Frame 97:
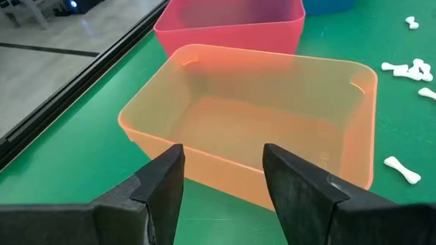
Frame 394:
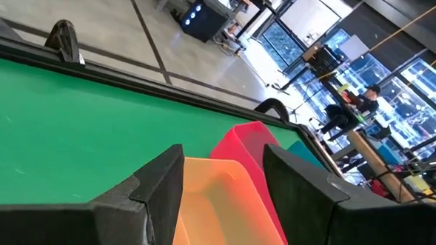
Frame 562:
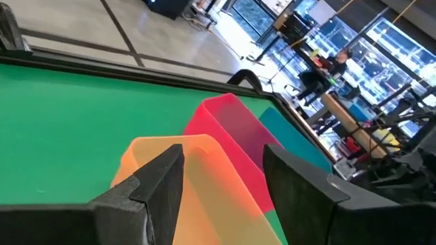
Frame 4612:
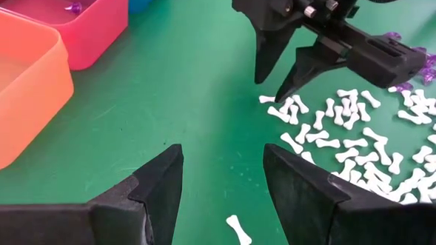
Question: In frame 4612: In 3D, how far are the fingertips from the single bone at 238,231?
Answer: 11.7 centimetres

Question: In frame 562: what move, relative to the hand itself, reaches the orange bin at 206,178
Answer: 0.3 centimetres left, then 13.8 centimetres down, then 18.1 centimetres forward

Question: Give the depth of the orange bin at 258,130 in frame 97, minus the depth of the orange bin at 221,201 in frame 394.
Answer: -6.0 centimetres

